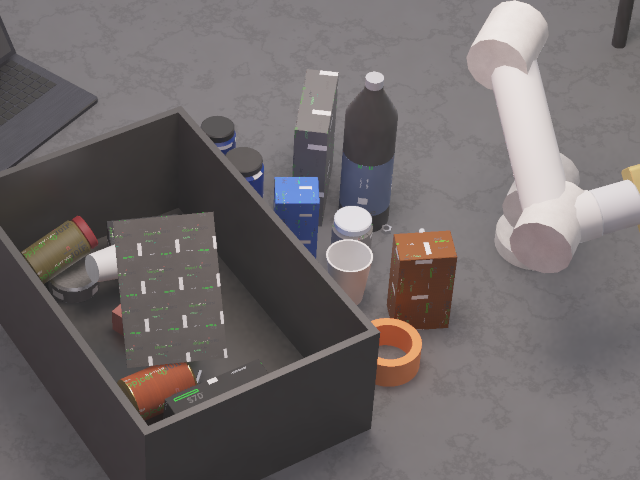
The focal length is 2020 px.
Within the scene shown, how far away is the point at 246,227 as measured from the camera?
3276mm

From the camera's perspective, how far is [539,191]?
10.268 ft

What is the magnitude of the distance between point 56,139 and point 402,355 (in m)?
0.788

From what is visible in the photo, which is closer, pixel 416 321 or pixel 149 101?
pixel 416 321

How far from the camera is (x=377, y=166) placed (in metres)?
3.378

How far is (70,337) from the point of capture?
298.6cm

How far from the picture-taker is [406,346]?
10.737 ft

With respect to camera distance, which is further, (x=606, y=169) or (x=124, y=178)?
(x=606, y=169)

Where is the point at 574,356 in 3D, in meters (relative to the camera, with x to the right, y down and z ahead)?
(0.416, 0.190, 3.296)

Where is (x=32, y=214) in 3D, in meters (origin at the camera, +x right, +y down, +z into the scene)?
(-0.472, -0.042, 3.313)

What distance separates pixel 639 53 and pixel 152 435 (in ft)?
4.835

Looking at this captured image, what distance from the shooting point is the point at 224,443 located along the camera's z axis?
2.967 metres

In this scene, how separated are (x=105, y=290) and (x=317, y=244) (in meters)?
0.376

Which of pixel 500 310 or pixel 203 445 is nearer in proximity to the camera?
pixel 203 445

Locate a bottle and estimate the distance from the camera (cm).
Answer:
(369, 151), 335.2 cm

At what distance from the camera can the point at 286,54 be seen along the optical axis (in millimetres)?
3827

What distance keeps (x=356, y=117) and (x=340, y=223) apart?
0.588ft

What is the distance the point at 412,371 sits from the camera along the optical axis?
127.16 inches
